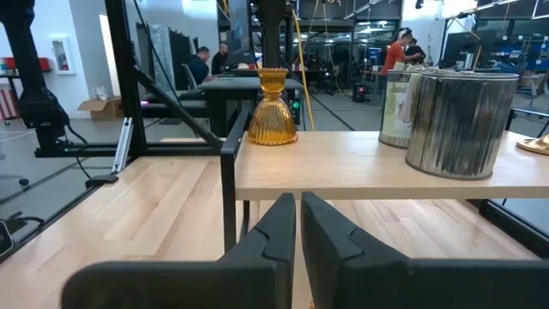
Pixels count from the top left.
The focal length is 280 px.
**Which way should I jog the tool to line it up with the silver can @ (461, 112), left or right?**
Right, I think.

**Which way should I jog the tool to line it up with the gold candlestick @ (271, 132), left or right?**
Left, I think.

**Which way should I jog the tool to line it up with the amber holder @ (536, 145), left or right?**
Right, I think.

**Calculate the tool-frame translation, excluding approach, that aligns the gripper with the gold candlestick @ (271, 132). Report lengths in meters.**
The gripper should go 0.013m left and 0.042m down.

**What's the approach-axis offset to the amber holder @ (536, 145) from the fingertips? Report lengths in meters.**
Still 0.224m.

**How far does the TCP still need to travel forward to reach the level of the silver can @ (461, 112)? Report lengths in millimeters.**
Still 141mm.

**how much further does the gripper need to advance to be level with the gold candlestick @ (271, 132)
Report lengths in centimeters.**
24.9cm from the fingertips.

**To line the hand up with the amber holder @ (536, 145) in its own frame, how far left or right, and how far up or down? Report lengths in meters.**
You'd move 0.311m right and 0.050m down.

